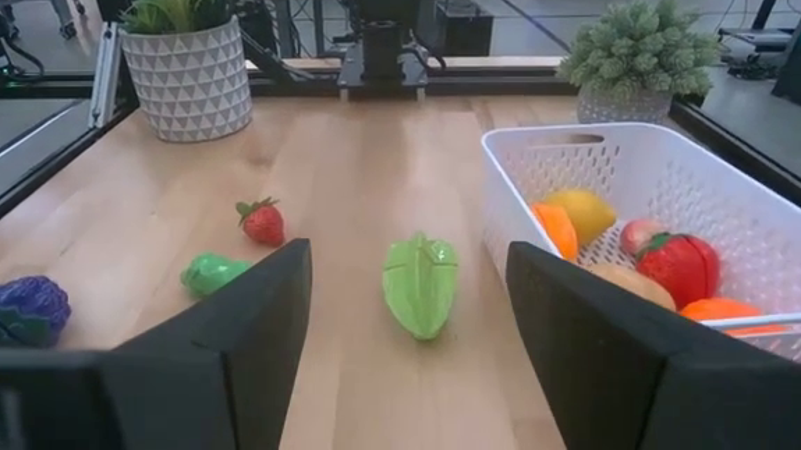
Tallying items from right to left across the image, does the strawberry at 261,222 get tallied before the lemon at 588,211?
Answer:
no
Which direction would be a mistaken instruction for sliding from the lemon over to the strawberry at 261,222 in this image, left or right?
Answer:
right
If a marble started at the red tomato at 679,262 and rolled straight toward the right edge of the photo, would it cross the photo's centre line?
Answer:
no
